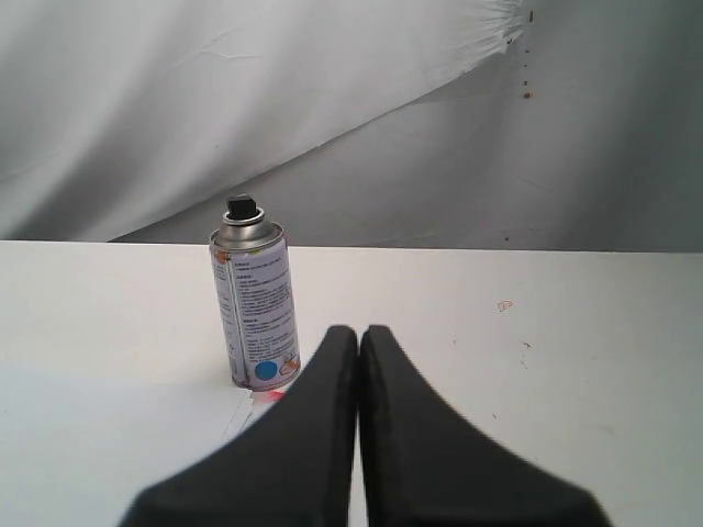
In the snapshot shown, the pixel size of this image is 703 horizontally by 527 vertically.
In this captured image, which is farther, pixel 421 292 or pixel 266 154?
pixel 266 154

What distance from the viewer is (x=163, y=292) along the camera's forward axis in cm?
65.9

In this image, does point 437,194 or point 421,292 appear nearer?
point 421,292

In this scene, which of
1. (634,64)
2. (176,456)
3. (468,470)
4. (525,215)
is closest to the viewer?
(468,470)

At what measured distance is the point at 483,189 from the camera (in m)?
1.02

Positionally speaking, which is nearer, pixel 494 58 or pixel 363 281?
pixel 363 281

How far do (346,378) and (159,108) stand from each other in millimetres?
1016

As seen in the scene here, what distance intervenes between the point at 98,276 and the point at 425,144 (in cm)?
59.9

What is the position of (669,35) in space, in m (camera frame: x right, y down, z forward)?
(0.509, -0.328, 0.872)

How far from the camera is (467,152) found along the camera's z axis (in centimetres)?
100.2

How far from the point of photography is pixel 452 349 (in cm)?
51.7

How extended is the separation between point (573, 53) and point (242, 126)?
59.2 centimetres

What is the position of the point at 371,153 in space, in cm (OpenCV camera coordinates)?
(4.1, -16.8, 102.9)

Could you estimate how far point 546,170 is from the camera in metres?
0.99

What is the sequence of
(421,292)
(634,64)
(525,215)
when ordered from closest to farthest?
(421,292) → (634,64) → (525,215)

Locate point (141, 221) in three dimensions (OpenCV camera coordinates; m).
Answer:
(-0.427, -0.041, 1.109)

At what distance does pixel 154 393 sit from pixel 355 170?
65.7 centimetres

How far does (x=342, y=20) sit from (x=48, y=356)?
68.5 cm

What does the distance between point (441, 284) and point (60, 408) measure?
403 millimetres

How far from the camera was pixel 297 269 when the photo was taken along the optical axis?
0.70 metres

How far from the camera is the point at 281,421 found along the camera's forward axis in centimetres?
8.3

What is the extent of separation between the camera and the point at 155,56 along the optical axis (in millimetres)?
970

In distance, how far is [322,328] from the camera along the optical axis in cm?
56.1
